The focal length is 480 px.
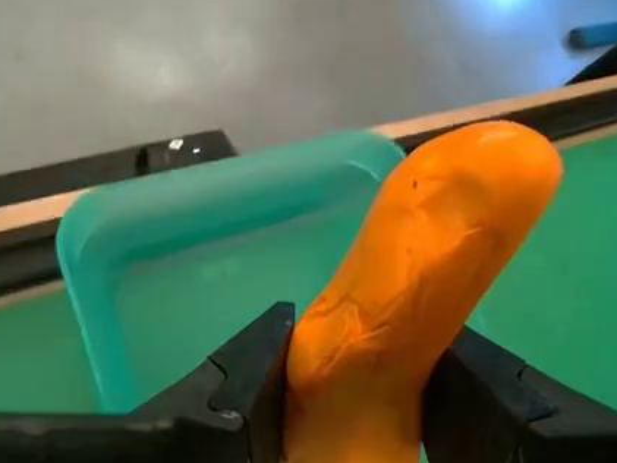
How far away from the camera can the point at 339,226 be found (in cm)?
22.3

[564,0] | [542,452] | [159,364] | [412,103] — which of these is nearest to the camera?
[542,452]

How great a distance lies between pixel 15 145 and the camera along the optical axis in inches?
39.12

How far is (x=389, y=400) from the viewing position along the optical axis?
0.263 ft

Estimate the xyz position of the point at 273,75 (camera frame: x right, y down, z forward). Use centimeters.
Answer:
(-9.4, -40.9, 124.8)

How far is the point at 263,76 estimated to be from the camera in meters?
1.237

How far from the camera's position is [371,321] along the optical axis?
7.5 cm

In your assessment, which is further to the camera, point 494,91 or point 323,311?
point 494,91

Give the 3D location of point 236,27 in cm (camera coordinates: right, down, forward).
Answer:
(-19.4, -54.8, 127.2)

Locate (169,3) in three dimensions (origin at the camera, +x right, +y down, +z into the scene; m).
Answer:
(-0.367, -0.599, 1.239)

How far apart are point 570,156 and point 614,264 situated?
0.072 metres

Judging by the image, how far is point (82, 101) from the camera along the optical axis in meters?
1.074

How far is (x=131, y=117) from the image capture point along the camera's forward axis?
109.3cm

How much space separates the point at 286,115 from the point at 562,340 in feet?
3.422

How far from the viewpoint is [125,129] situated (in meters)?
1.080

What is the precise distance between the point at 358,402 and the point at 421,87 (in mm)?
1410

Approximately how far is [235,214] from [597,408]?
0.496 ft

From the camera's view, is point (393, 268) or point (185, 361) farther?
point (185, 361)

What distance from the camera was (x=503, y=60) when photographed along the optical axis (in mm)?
1527

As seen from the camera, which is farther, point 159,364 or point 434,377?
point 159,364

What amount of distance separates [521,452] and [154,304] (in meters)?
0.162

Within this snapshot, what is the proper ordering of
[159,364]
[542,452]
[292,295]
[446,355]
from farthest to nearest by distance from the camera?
[292,295] → [159,364] → [446,355] → [542,452]

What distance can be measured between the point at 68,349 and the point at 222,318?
61 mm
